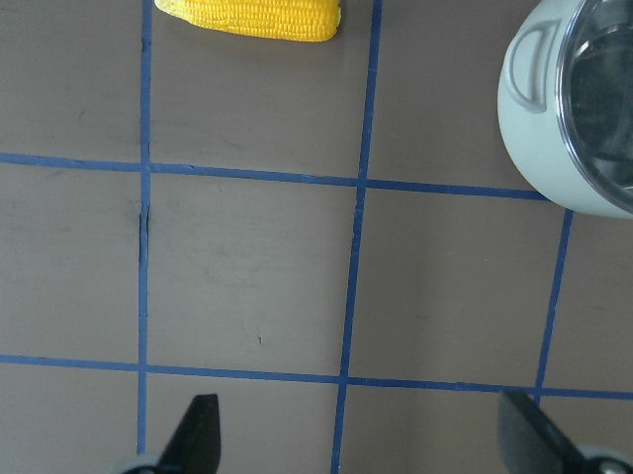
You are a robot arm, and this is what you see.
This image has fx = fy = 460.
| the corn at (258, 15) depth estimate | 0.440 m |
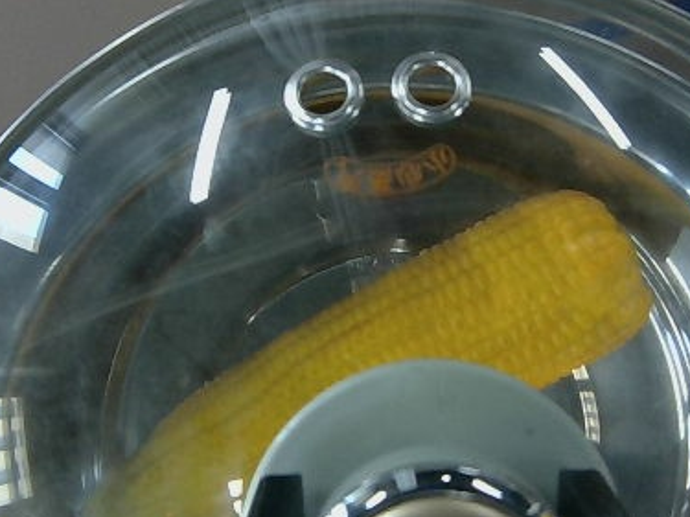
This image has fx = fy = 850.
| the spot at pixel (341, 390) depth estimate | 0.160 m |
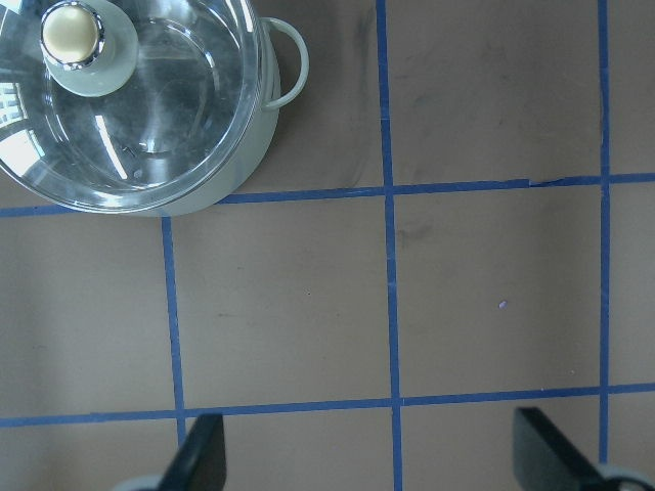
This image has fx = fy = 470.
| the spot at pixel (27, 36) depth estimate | 0.399 m |
